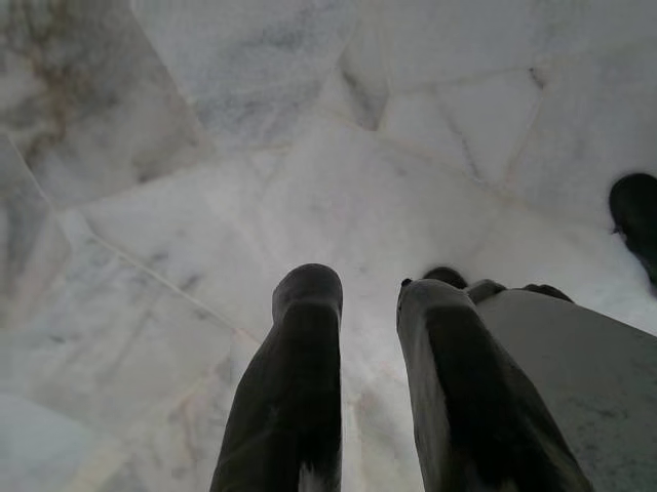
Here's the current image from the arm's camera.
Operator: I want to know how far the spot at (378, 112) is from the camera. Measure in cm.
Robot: 57.9 cm
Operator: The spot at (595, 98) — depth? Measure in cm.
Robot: 53.8 cm
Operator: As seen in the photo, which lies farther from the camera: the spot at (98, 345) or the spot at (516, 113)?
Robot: the spot at (98, 345)
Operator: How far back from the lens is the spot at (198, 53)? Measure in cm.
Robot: 60.6 cm
